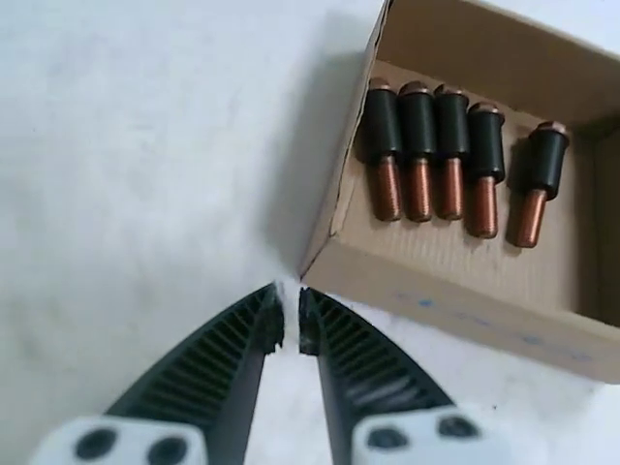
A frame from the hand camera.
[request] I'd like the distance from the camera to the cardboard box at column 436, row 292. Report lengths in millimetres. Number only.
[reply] 176
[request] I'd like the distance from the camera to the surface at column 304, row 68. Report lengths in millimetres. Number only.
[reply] 250
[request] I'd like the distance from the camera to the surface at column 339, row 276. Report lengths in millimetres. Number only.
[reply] 186
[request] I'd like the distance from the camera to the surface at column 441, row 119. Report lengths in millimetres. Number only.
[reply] 234
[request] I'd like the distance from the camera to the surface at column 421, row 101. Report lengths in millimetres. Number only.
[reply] 229
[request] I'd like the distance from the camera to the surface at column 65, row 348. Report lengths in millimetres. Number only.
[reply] 170
